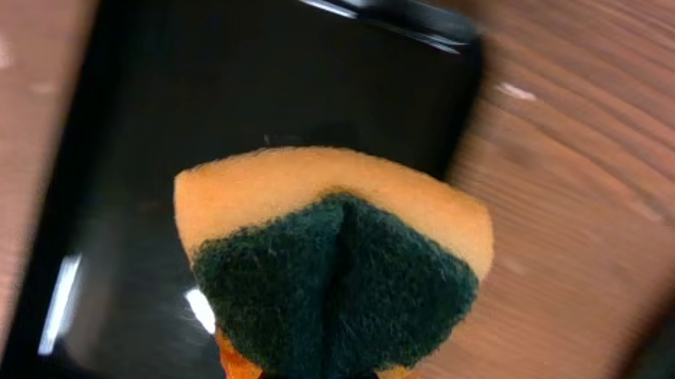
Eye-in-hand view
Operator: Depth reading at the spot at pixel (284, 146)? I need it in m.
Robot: 0.260
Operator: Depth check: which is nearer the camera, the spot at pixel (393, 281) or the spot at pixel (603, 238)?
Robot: spot at pixel (393, 281)
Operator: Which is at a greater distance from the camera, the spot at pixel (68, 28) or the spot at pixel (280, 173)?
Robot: spot at pixel (68, 28)
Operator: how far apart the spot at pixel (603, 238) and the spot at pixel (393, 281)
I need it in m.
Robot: 0.239
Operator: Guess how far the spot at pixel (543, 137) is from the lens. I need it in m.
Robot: 0.264
